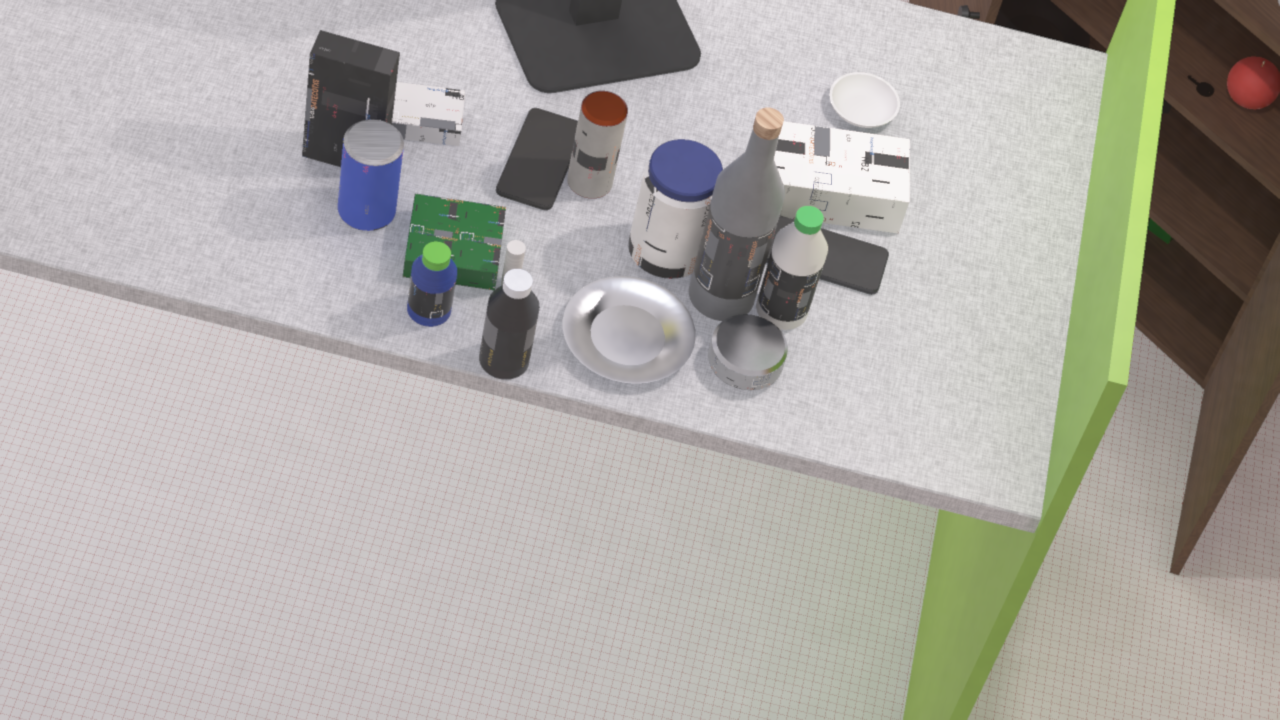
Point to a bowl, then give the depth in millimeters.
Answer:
[864,99], 3397 millimeters

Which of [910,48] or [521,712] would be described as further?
[521,712]

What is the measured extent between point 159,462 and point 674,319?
109.4cm

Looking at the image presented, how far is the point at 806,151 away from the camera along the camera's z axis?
3259mm

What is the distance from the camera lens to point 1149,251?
174.87 inches

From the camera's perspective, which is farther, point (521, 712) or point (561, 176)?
point (521, 712)

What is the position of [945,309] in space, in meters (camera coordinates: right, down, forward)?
(0.349, -0.058, 3.225)

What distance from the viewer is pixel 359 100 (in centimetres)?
312.4

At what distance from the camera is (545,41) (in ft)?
11.05

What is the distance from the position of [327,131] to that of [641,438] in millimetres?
1056

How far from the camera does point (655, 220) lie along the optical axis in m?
3.12

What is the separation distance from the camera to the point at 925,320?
3.21 metres

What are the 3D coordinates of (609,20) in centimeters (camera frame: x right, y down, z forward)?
(-3.7, -40.9, 340.6)

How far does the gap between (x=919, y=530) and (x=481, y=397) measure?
662 mm

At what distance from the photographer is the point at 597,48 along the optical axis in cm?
337.5

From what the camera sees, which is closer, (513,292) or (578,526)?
(513,292)

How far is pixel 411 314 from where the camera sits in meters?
3.10

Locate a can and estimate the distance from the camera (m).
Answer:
[747,352], 3.101 m

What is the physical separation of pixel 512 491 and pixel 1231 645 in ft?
3.44
